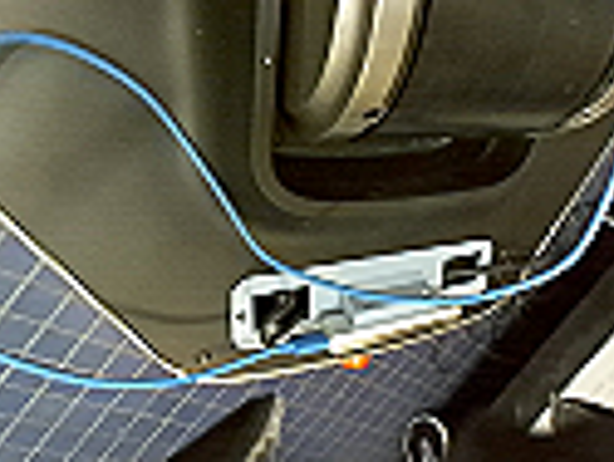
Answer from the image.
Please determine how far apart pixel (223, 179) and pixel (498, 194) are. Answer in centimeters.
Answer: 19.5 centimetres
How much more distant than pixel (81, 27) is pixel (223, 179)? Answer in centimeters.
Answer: 4.5 centimetres
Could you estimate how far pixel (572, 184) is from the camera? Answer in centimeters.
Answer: 37.9 centimetres
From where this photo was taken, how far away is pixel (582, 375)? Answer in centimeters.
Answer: 85.5 centimetres
